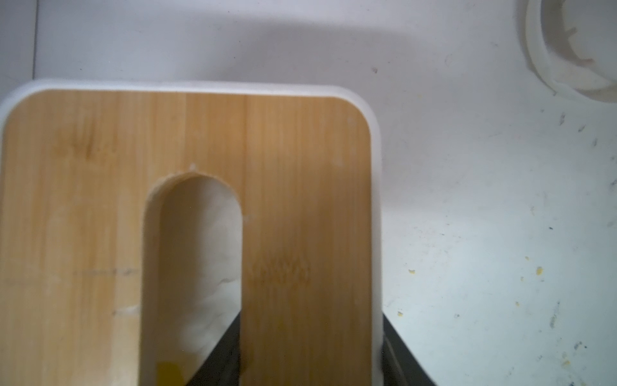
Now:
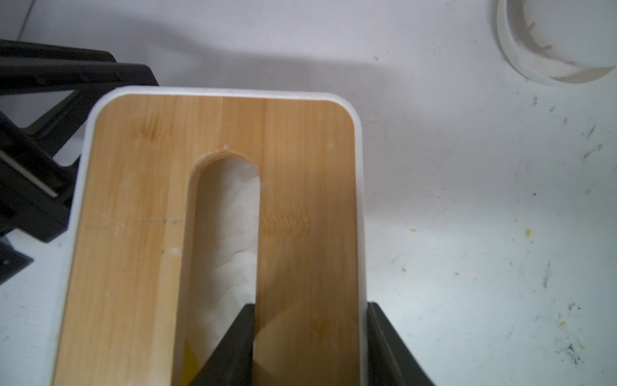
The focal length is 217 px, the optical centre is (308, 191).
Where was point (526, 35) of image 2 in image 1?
[561, 41]
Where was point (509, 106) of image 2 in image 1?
[531, 127]
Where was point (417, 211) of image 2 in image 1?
[418, 251]
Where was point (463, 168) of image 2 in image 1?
[472, 201]
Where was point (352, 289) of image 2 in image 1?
moved
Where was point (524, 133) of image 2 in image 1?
[546, 158]
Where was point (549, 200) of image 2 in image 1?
[566, 235]
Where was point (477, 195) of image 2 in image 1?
[486, 231]
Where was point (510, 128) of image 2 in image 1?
[530, 153]
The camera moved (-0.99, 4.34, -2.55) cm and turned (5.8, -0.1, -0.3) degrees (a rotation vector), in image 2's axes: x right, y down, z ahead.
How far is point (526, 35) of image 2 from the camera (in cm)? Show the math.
Same point in image 1: (561, 41)
Lens distortion: small, but non-square pixels can throw off triangulation
Depth: about 19.6 cm
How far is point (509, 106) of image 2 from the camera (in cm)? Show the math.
Same point in image 1: (531, 127)
Lens distortion: small
Without the rotation = (531, 127) rotated by (-5.8, 0.1, 0.3) degrees = (527, 151)
Parallax in y = 151 - 106 = 45 px
Pixels from centre = 151 - 191 = -40 px
Depth = (focal length * move down - pixels from centre * move ahead) / parallax = (217 * 4.34 - (-40) * (-2.55)) / 45 = (941.78 - 102) / 45 = 839.78 / 45 = 18.7 cm
